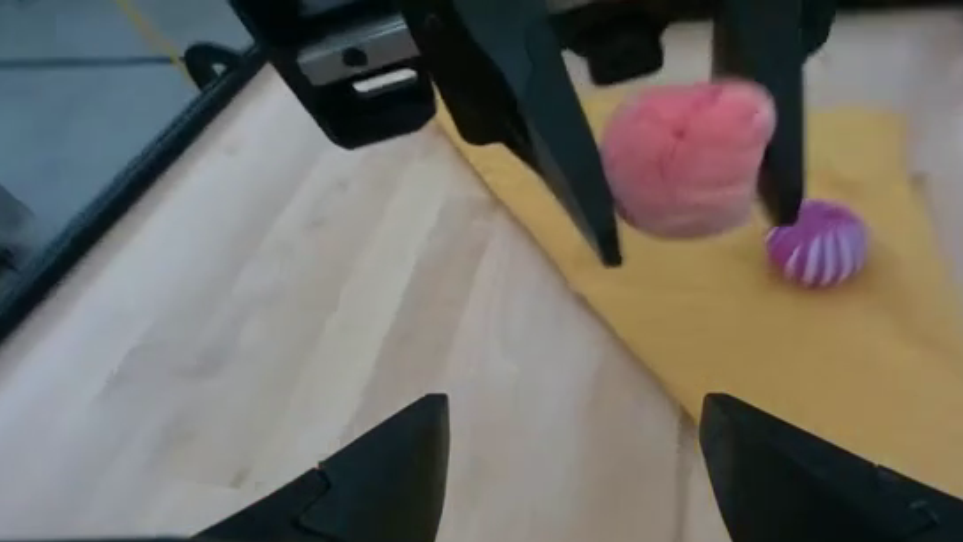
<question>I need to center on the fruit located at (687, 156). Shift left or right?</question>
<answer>right</answer>
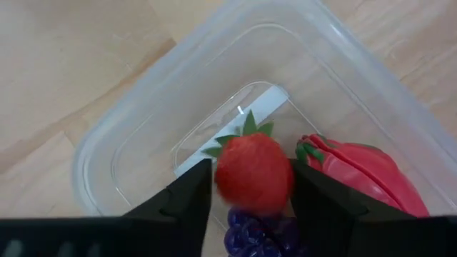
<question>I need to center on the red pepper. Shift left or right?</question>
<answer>right</answer>
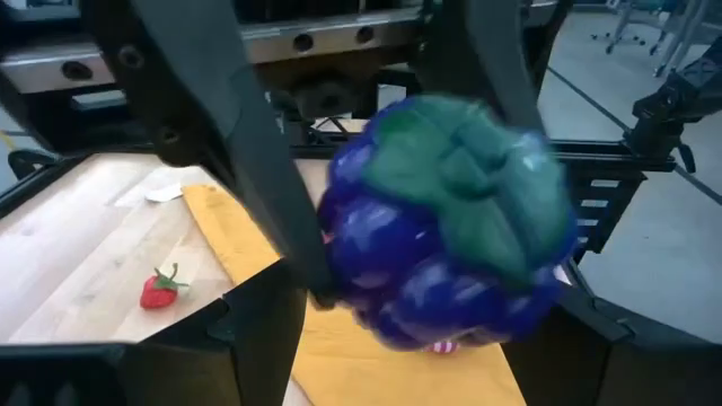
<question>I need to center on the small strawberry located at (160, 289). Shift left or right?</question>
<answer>left</answer>
